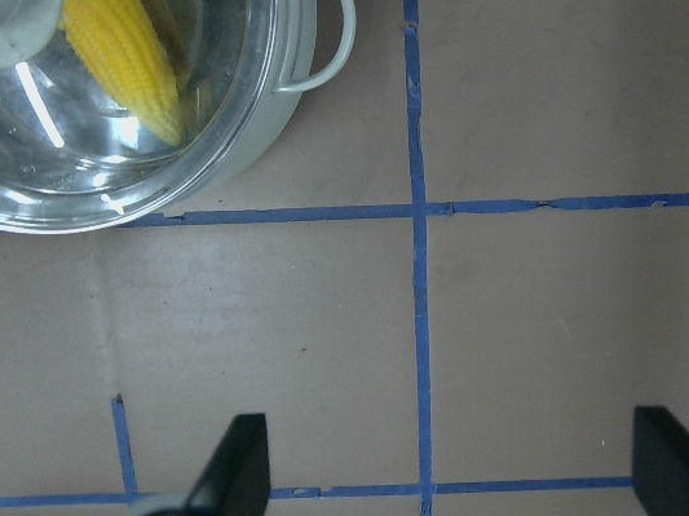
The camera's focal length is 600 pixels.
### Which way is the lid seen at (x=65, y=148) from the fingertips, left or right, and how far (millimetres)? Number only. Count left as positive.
222

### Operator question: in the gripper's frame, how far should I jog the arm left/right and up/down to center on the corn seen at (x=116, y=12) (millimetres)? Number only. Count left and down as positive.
168, -144

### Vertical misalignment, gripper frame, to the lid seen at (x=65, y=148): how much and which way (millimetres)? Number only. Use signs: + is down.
-69

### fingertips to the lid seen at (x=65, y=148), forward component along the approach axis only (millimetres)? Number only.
221

